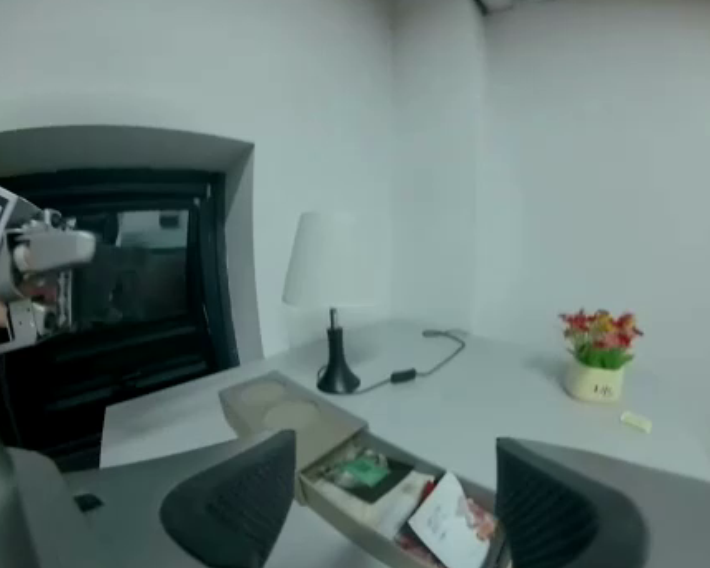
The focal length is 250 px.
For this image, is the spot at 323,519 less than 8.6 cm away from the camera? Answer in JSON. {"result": false}
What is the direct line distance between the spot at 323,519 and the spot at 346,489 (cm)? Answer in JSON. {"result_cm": 5.0}
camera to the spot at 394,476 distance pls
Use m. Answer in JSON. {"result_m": 0.227}
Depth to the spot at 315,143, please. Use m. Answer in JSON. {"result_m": 0.779}
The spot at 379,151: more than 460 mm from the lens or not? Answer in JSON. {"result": true}
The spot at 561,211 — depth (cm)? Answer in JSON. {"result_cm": 65.4}
